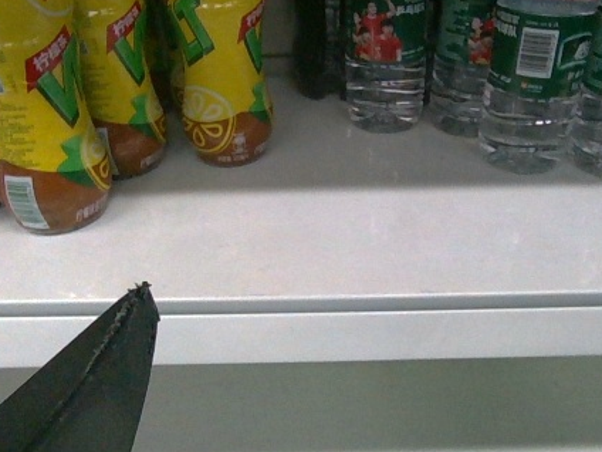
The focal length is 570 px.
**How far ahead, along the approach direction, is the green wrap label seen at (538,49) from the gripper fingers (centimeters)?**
28.4

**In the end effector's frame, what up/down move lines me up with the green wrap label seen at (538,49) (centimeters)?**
4.0 down

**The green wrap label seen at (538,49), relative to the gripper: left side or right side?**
right

